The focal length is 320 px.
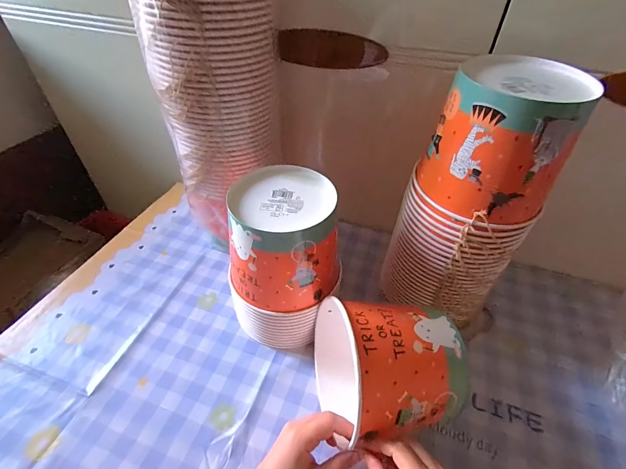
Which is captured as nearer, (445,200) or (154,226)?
(445,200)

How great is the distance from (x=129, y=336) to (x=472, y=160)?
1.709 feet

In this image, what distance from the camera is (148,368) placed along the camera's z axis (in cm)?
45.3

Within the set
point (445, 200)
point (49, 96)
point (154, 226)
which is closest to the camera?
point (445, 200)

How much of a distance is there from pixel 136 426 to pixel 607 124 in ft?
3.118

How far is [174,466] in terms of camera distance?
369mm

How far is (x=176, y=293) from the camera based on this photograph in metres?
0.545

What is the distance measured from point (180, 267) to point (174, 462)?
1.019ft

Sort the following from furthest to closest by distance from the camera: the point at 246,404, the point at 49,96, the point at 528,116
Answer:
the point at 49,96 > the point at 246,404 > the point at 528,116

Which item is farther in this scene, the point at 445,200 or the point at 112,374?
the point at 112,374

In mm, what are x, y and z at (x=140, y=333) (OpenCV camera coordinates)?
(-263, 151, 490)

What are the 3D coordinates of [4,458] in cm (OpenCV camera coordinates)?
(-35.0, 25.4, 36.4)

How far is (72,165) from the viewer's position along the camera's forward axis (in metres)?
0.877

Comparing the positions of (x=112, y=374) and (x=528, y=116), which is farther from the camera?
(x=112, y=374)

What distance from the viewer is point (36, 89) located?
3.005 ft

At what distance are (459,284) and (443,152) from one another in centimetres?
18.2

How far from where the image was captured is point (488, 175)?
333 mm

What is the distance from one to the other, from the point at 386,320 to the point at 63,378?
17.26 inches

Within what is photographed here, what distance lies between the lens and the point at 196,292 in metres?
0.547

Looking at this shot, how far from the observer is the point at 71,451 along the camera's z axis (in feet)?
1.230

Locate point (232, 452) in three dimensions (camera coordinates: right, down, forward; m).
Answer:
(-0.096, 0.259, 0.381)

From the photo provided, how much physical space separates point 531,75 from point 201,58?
371mm

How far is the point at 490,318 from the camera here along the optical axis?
1.731ft
